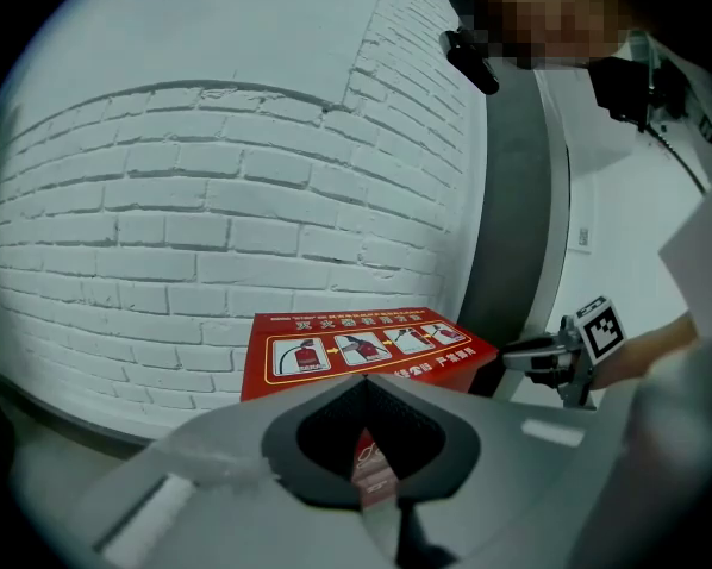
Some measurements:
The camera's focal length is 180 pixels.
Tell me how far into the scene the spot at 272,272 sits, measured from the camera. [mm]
309 millimetres
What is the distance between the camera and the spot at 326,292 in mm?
361 millimetres
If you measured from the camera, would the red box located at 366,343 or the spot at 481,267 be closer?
the red box located at 366,343
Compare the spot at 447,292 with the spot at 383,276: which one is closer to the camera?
the spot at 383,276
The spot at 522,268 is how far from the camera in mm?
352 millimetres
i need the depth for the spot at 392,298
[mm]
430 millimetres
